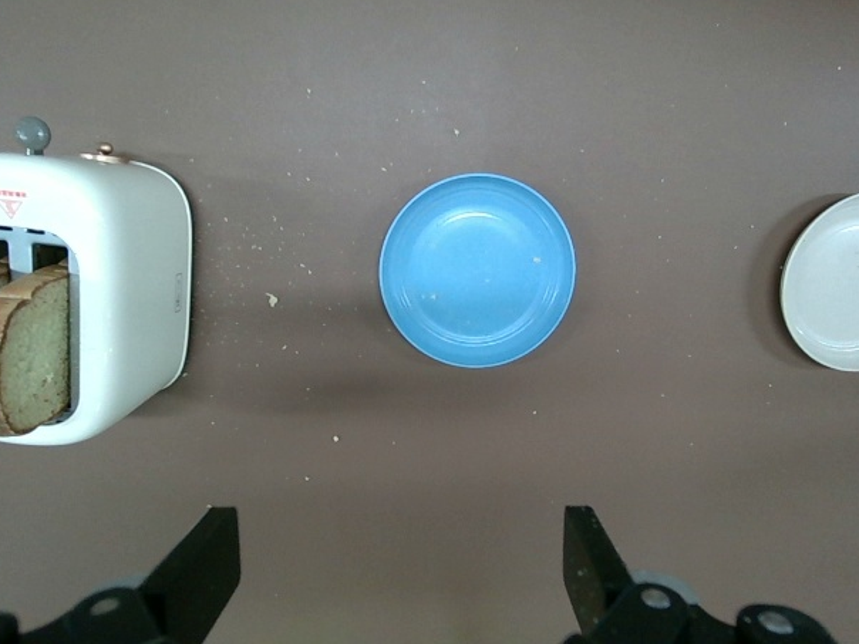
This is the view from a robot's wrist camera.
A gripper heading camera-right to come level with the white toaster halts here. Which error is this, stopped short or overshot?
Overshot
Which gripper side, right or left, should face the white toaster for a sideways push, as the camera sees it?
Left
